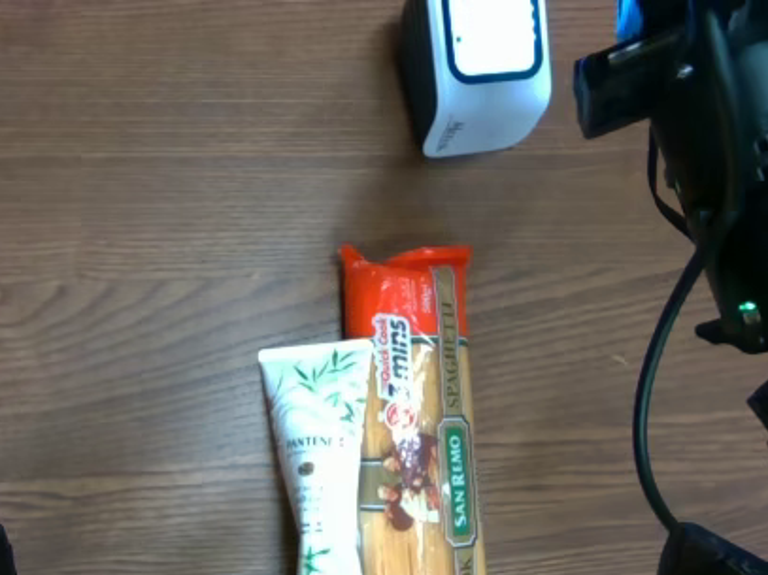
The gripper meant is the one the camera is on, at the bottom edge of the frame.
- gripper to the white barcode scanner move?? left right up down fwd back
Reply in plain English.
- 10.2 centimetres right, 7.3 centimetres up and 38.9 centimetres forward in the gripper frame.
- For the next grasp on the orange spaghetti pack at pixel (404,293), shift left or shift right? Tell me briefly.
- Hmm, right.
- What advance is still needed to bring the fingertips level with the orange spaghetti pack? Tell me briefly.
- 30.3 centimetres in the pointing direction.
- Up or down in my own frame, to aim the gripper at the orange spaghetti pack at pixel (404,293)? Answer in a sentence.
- To aim directly at the orange spaghetti pack at pixel (404,293), the end effector must shift, in its own frame, down.
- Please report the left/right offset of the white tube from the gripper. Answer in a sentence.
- That's 0.5 centimetres left.
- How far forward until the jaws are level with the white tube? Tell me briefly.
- Looks like 26.7 centimetres.
